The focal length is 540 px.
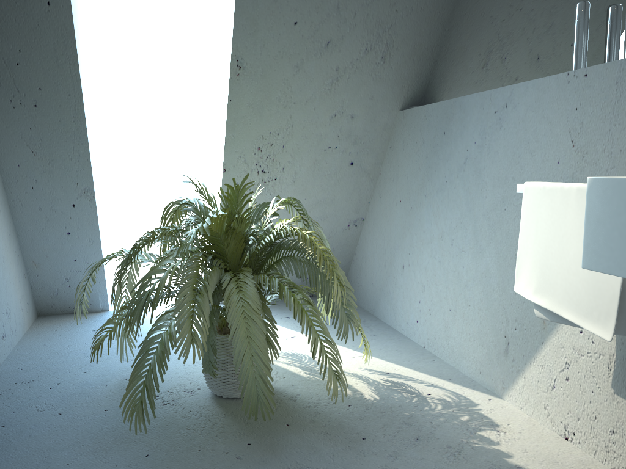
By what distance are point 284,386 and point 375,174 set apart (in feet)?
4.79

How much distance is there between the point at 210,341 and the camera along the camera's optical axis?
1959 mm

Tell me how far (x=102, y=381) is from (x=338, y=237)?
1.73m

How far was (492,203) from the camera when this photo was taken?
85.9 inches

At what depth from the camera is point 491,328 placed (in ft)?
7.28

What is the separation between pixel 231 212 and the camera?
2082mm

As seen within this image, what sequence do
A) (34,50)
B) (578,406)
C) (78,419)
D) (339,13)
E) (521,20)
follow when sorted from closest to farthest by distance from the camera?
1. (578,406)
2. (78,419)
3. (521,20)
4. (34,50)
5. (339,13)

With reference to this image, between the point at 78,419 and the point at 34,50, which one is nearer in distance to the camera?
the point at 78,419

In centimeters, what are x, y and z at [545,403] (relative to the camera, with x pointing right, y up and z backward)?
(83, -60, -192)

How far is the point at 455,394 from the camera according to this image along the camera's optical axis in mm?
2202

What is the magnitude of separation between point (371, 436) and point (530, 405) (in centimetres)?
62

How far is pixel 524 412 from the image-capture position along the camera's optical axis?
6.68 ft

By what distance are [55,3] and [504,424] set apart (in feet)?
7.82

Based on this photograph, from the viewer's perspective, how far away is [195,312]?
1.76m

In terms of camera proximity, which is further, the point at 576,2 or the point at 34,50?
the point at 34,50

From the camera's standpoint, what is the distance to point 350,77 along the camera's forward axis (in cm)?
274

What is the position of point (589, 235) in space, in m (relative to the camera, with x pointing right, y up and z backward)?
(0.60, 0.00, -1.19)

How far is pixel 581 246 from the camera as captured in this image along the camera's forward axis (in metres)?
1.46

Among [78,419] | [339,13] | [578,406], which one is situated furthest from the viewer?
[339,13]

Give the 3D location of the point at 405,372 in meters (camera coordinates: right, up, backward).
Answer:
(0.42, -0.62, -2.45)

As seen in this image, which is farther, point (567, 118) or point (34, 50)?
point (34, 50)

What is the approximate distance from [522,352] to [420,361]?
63cm

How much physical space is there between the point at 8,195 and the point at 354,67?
187 cm
